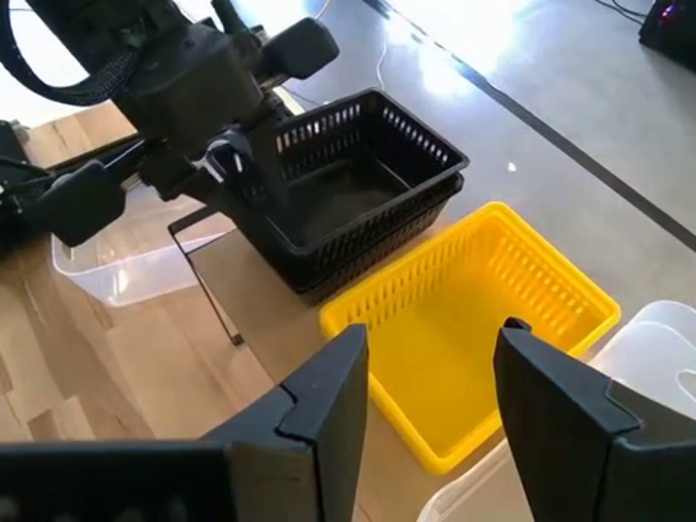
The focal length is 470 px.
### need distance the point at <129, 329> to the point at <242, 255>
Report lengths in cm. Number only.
20.8

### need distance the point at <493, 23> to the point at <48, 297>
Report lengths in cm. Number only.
266.4

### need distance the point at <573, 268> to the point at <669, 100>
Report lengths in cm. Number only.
251.2

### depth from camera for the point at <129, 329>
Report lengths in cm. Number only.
51.8

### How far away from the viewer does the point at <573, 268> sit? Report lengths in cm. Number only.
29.5

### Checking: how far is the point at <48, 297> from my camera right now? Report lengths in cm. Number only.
54.1

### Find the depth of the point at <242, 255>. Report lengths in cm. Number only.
39.2

